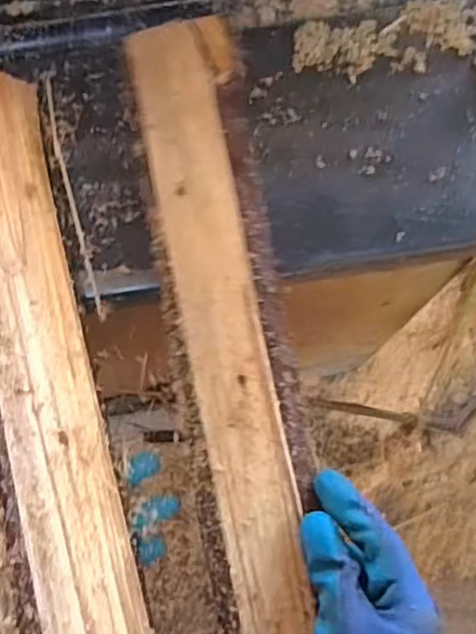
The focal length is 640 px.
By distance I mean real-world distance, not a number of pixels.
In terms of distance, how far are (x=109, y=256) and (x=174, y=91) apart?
14.1 centimetres

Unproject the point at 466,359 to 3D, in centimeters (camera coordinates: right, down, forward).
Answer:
(46.3, 8.7, 138.1)

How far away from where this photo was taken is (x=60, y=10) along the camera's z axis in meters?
0.564

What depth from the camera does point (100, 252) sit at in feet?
1.601

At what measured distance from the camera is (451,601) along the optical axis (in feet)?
4.240

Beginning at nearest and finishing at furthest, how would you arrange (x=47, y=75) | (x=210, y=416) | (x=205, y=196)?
(x=210, y=416)
(x=205, y=196)
(x=47, y=75)

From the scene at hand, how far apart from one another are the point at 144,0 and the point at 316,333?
24.69 inches

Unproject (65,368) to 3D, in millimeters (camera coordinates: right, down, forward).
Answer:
(-117, 35, 419)

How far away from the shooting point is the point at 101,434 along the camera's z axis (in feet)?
1.376

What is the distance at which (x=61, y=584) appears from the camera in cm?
35.0

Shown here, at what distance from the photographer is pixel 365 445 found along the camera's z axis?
4.235ft

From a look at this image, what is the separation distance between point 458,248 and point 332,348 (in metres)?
0.549

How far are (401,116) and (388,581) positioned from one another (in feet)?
1.198

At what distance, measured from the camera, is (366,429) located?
4.318 ft

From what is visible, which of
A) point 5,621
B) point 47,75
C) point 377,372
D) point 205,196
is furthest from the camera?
point 377,372

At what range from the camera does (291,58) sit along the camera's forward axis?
55.7 centimetres

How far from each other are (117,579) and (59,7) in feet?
1.590

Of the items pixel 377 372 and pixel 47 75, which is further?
pixel 377 372

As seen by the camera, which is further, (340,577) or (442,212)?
(442,212)

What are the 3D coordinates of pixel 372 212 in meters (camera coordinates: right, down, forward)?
(0.103, -0.082, 0.521)

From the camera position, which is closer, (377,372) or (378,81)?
(378,81)

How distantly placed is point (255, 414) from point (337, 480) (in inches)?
2.59

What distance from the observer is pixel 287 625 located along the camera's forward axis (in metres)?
0.388
